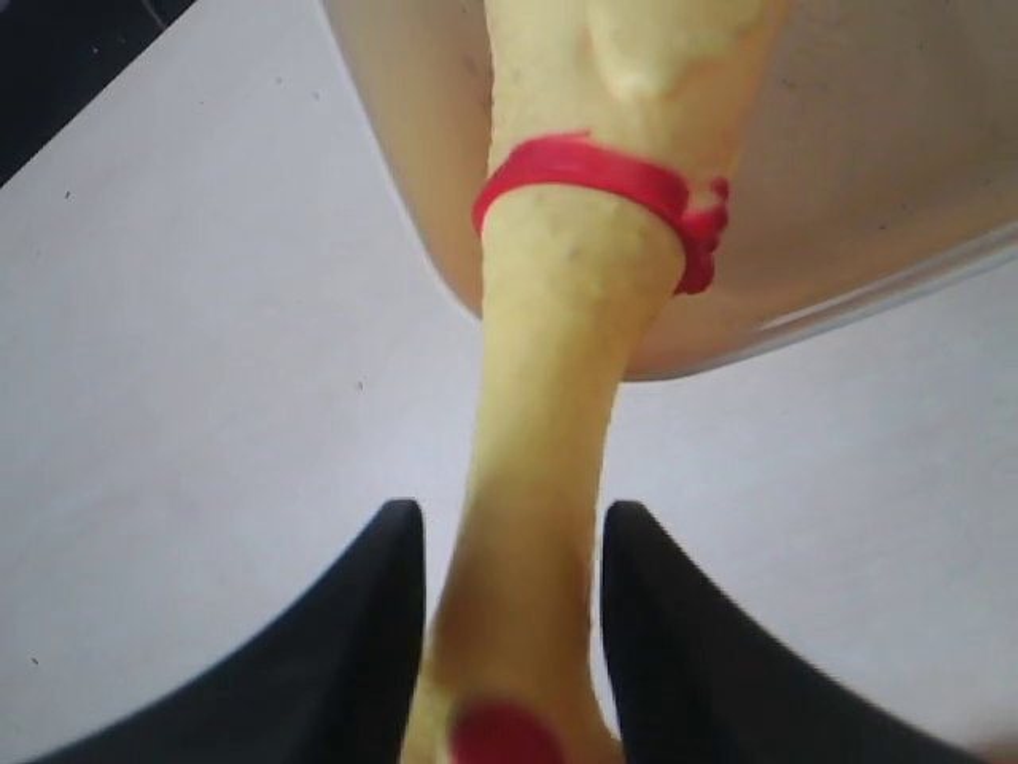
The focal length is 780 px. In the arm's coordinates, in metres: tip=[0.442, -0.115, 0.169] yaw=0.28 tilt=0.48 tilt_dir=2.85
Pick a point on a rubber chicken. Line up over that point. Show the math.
Rubber chicken: pixel (517, 675)
Going straight down, the gripper lands at: (517, 555)
Error right in the image: about 0.006 m
Error up in the image: about -0.011 m
Image right, in the arm's axes = (cos(yaw), sin(yaw)) = (cos(0.28), sin(0.28)) = (0.961, 0.276)
Image up, in the arm's axes = (-sin(yaw), cos(yaw)) = (-0.276, 0.961)
Move = error right * image right + error up * image up = 0.006 * (0.961, 0.276) + (-0.011) * (-0.276, 0.961) = (0.009, -0.009) m
Goal = tip + move = (0.442, -0.115) + (0.009, -0.009) = (0.451, -0.124) m
Length of the move = sqrt(0.009^2 + (-0.009)^2) = 0.013 m
Lined up before the move (within 0.02 m)? 0.013 < 0.02, so yes
